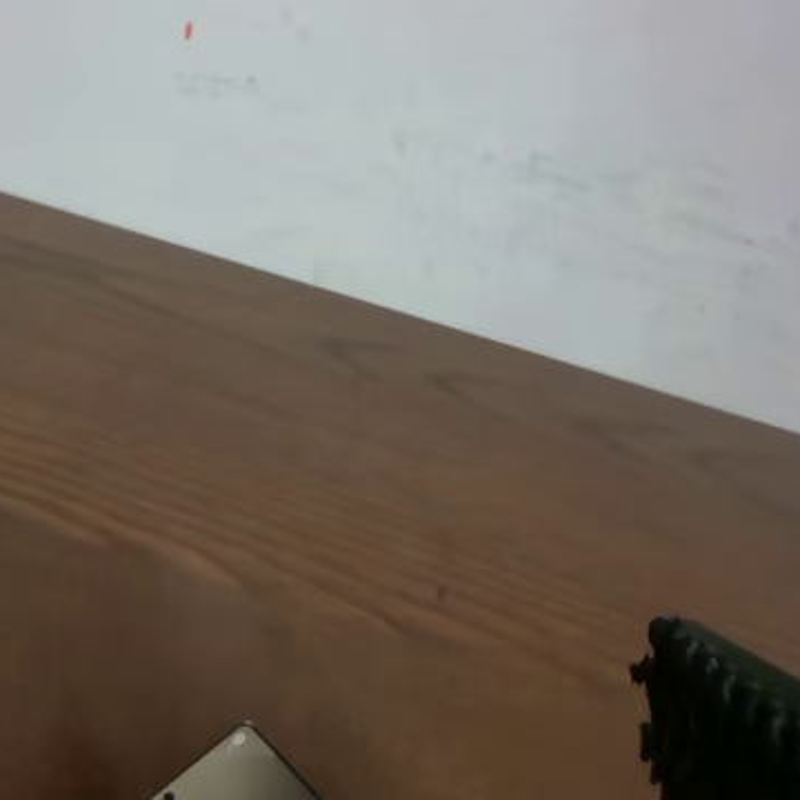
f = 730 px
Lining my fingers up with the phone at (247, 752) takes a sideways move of 0.024 meters to the left.
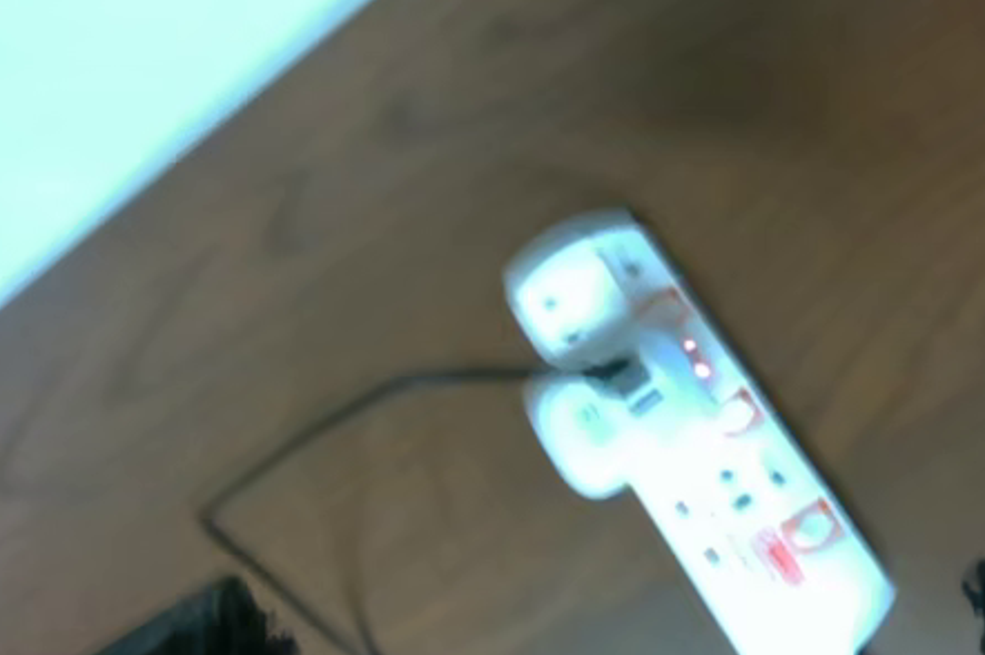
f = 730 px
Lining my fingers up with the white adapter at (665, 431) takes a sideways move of 0.025 meters to the right.
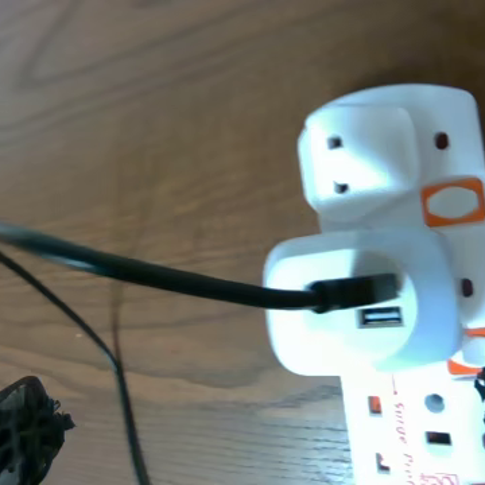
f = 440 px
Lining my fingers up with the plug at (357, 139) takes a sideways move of 0.041 meters to the right.
